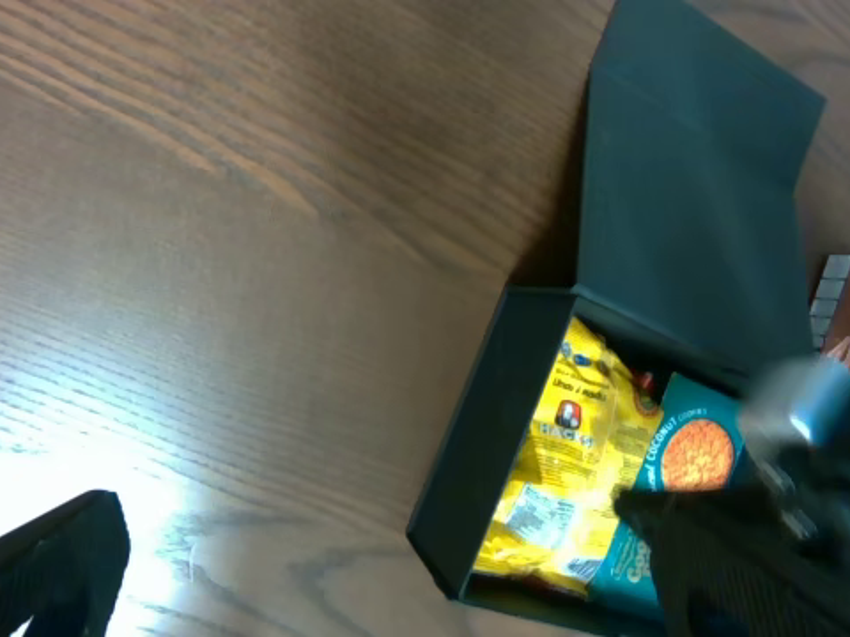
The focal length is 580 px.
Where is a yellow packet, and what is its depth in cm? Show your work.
Position in the image: (595, 422)
Endpoints: (534, 574), (619, 359)
Span in the image = √((619 − 534)² + (574 − 359)²) = 231 px
Actual span ≈ 14.7 cm
Distance from the camera = focal length × actual span / span in the image = 580 × 14.7 / 231 = 36.9 cm
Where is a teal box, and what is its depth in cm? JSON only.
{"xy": [693, 453], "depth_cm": 38.1}
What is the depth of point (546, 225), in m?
0.395
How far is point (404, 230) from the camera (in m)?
0.368
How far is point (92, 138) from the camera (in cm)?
31.5
